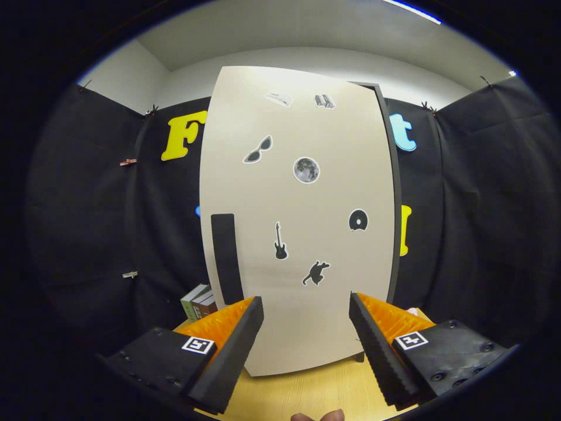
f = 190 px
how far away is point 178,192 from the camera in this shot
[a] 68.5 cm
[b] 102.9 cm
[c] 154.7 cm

[a]

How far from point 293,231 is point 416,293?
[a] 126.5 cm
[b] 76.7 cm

[b]

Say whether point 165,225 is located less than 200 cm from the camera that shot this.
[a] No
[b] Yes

[b]

